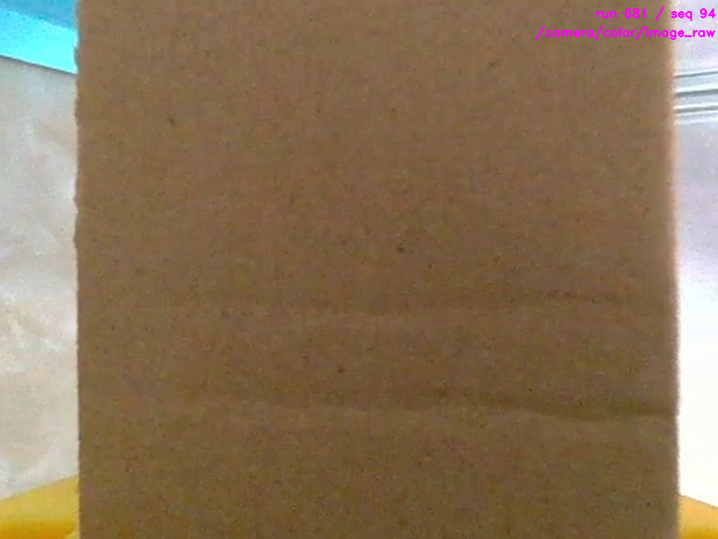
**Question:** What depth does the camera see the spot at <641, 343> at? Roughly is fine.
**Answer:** approximately 5 centimeters

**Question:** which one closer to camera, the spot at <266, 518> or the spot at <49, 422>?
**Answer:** the spot at <266, 518>

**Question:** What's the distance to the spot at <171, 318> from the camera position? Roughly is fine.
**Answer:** approximately 6 centimeters

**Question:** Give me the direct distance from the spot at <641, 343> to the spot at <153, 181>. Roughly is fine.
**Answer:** approximately 4 centimeters

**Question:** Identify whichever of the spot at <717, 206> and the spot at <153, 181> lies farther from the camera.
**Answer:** the spot at <717, 206>

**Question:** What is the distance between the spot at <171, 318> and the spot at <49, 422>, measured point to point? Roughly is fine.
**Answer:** approximately 22 centimeters

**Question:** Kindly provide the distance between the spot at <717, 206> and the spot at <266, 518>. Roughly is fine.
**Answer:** approximately 69 centimeters

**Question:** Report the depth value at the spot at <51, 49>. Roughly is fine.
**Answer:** approximately 23 centimeters

